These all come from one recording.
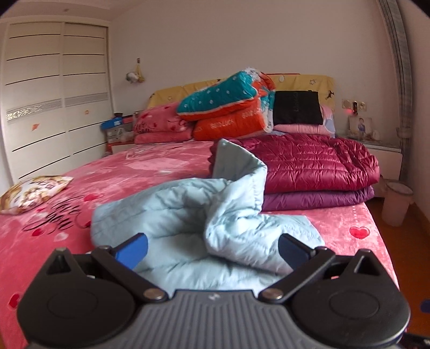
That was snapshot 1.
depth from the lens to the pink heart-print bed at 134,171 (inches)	35
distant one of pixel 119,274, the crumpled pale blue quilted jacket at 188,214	crumpled pale blue quilted jacket at 188,214
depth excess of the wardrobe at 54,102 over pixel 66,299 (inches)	60
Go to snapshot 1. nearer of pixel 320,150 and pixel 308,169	pixel 308,169
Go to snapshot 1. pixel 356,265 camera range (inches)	3
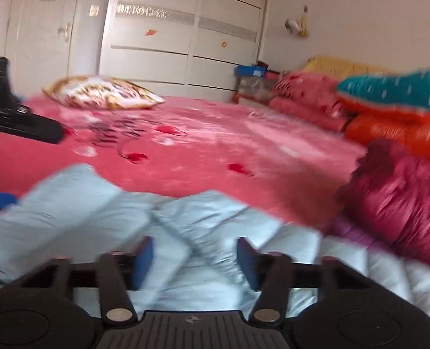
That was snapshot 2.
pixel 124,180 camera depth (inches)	14
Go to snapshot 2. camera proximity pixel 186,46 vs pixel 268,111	pixel 268,111
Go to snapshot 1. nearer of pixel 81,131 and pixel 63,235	pixel 63,235
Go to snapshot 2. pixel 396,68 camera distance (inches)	49
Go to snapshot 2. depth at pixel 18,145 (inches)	15
